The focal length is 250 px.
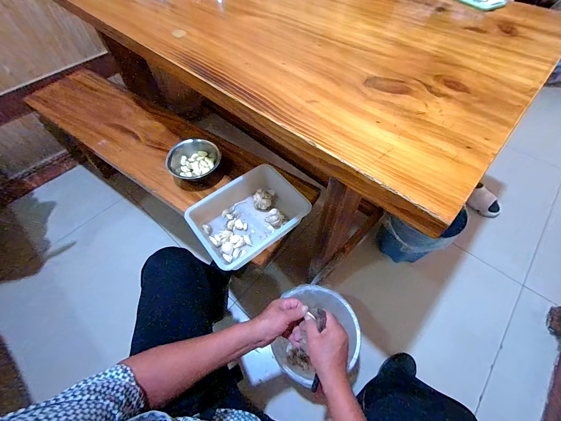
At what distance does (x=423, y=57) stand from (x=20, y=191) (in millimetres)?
1761

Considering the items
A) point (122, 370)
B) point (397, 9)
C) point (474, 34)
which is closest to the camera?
point (122, 370)

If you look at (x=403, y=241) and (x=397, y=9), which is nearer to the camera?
(x=397, y=9)

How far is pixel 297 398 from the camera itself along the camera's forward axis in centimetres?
78.0

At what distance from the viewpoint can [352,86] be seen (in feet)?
1.481

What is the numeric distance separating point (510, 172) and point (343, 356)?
1.537 meters

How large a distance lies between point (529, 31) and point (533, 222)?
998 millimetres

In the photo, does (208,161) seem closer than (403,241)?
Yes

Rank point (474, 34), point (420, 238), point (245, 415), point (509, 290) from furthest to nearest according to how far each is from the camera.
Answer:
point (509, 290) > point (420, 238) > point (474, 34) > point (245, 415)

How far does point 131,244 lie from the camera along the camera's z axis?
47.28 inches

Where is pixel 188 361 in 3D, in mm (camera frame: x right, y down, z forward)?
(-160, 262, 430)

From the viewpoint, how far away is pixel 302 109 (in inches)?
16.35

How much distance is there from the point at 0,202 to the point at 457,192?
70.23 inches

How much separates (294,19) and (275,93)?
31.7 cm

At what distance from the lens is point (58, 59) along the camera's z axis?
120.2 cm

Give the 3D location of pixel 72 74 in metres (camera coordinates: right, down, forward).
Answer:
(-0.972, -0.638, 1.155)

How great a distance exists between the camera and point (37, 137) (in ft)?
3.948

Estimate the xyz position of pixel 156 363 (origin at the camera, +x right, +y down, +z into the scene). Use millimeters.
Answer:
(-208, 256, 415)

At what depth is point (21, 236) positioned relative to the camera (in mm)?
1135

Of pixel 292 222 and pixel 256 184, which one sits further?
pixel 256 184

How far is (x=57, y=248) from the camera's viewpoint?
107.8 cm

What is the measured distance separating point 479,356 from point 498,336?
0.331 feet

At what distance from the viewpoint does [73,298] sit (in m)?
1.070
